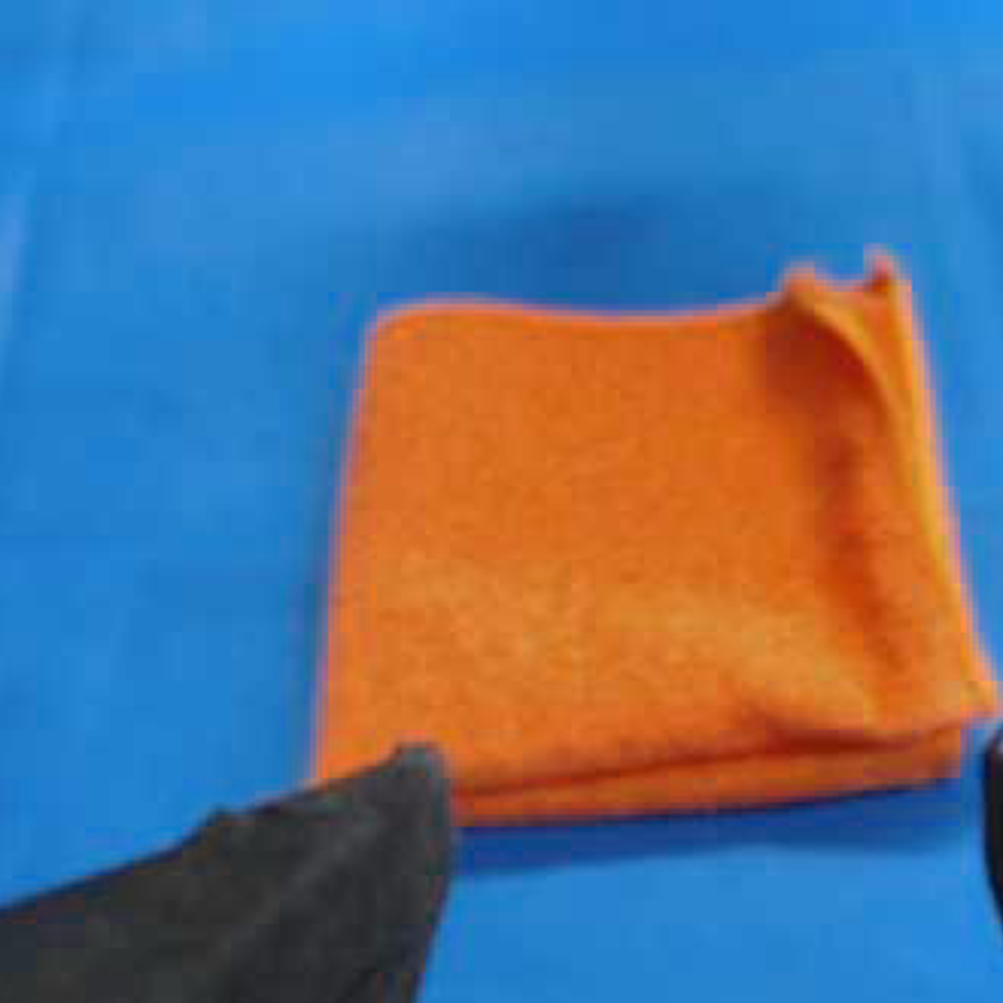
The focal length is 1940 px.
Let me know the depth of the orange towel at (x=645, y=569). Give it in mm. Reply in plain English.
The camera depth at the orange towel at (x=645, y=569) is 439 millimetres.
How much is the width of the orange towel at (x=645, y=569), in mm? Reply in plain English.
The real width of the orange towel at (x=645, y=569) is roughly 143 millimetres.
